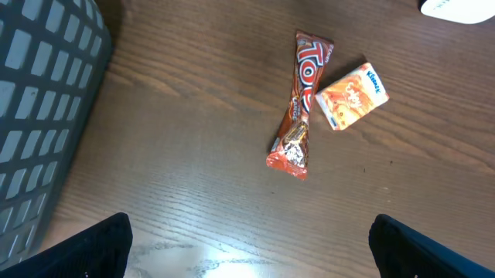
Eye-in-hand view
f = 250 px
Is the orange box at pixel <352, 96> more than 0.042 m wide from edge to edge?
yep
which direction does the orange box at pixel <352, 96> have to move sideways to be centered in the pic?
left
